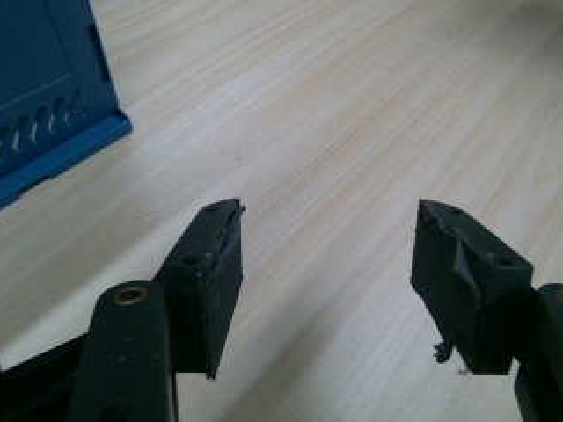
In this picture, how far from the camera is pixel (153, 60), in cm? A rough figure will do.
About 18cm.
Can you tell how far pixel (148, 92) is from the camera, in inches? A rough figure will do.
Depth: 7in.
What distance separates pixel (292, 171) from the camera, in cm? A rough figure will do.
Roughly 17cm from the viewpoint.
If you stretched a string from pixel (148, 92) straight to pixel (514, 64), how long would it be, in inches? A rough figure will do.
About 9in apart.
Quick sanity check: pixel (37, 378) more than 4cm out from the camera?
yes
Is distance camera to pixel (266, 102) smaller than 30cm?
yes
